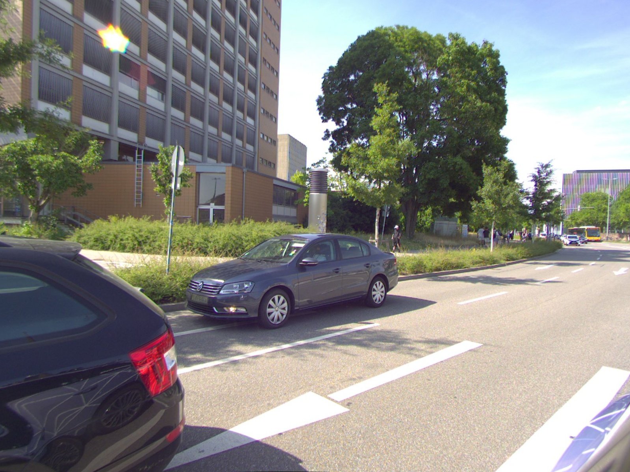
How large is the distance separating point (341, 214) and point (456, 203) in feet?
35.5

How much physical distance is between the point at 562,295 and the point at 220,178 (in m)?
23.0

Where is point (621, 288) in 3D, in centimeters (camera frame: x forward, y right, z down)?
(1195, 876, 144)

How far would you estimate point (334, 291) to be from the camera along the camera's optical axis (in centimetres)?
698

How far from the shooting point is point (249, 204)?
88.1 ft

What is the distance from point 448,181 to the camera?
97.4 feet

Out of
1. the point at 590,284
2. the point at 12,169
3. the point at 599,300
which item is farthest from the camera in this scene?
the point at 12,169

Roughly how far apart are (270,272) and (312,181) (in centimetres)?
1447

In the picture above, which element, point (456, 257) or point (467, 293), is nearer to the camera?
point (467, 293)

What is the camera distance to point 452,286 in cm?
1144

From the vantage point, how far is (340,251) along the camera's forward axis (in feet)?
24.0

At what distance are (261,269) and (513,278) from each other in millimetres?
11073

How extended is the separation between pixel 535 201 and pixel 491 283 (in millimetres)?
22594

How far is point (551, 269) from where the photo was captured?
59.7 ft

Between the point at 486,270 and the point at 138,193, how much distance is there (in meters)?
21.3

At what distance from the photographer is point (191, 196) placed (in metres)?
24.9

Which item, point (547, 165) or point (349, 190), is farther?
point (547, 165)

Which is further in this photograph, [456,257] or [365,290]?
[456,257]

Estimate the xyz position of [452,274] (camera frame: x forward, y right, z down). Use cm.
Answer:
(1470, 499, 136)

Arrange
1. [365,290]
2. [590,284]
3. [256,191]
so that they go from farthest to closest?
[256,191] > [590,284] > [365,290]

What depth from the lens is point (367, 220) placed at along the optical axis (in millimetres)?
44459

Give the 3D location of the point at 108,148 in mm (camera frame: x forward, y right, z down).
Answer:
(29494, -16240, -6645)

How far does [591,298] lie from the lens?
9.86 m
